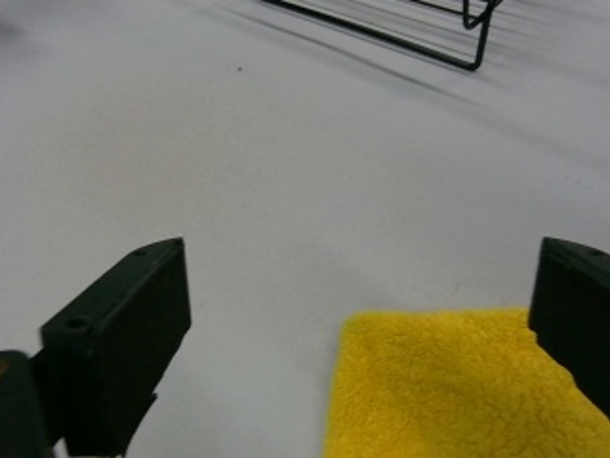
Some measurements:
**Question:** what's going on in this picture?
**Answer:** two dark gripper fingers are over a pale surface with a fuzzy yellow cloth near the bottom and part of a black wire rack at the top.

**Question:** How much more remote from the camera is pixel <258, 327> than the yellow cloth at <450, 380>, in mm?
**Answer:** 31

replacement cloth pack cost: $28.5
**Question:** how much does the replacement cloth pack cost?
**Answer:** $28.5

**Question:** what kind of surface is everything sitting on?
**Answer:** a plain whitish-grey tabletop

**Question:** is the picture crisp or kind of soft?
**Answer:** it's a bit soft and grainy, with fairly dim, even light.

